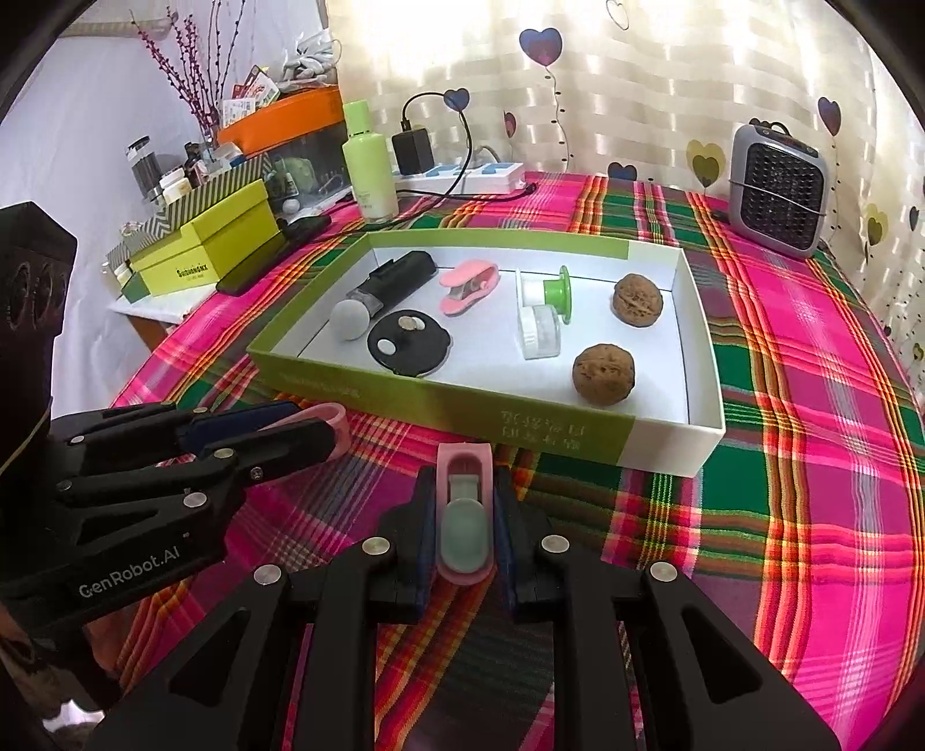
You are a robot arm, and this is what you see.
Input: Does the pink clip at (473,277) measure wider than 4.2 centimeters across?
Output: No
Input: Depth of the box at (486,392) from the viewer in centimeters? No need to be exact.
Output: 13 centimeters
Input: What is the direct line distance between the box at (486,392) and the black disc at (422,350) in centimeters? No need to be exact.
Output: 7 centimeters
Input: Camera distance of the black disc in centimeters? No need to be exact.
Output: 19 centimeters
